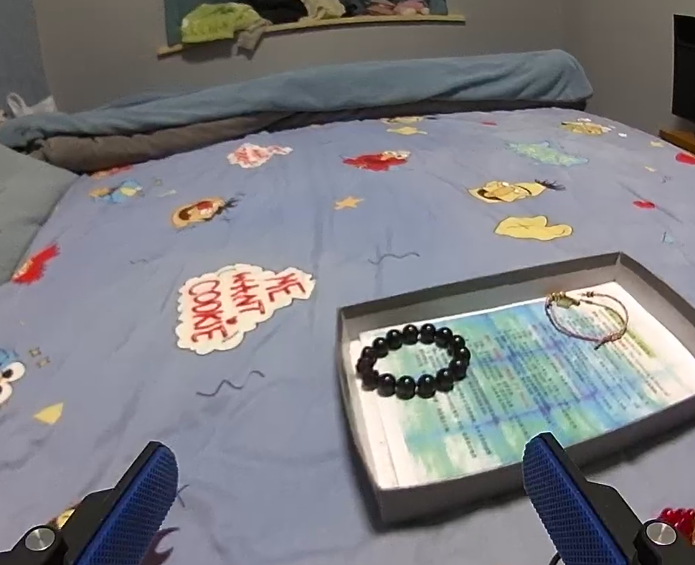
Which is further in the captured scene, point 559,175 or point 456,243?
point 559,175

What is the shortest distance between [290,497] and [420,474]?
84 mm

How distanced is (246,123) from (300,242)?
70.0cm

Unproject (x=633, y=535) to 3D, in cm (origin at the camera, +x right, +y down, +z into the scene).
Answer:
(5.4, 4.6, 5.9)

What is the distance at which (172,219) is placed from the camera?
0.692m

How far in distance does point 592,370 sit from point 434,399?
5.22 inches

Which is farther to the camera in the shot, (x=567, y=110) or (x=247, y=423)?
(x=567, y=110)

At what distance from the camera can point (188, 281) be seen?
506 mm

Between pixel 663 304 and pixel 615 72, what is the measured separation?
2.126 m

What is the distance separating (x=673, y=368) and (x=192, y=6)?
8.388 feet

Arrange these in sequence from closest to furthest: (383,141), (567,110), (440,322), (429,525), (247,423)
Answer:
(429,525)
(247,423)
(440,322)
(383,141)
(567,110)

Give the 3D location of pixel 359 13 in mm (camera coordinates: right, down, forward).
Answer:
(67, -1583, 2247)

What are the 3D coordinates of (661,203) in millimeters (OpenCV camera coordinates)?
(490, -136, 559)

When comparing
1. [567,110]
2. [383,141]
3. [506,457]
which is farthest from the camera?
[567,110]

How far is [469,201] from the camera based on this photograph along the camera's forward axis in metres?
0.618

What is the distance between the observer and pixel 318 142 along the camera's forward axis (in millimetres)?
991

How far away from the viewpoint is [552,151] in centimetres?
80.2

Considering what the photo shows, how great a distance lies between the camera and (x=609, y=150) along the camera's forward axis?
0.798 m

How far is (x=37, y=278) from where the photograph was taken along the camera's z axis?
54.4cm

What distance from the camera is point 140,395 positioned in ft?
1.132

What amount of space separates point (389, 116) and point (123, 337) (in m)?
0.980

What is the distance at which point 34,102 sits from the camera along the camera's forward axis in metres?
1.645

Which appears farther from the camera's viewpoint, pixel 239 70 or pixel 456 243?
pixel 239 70
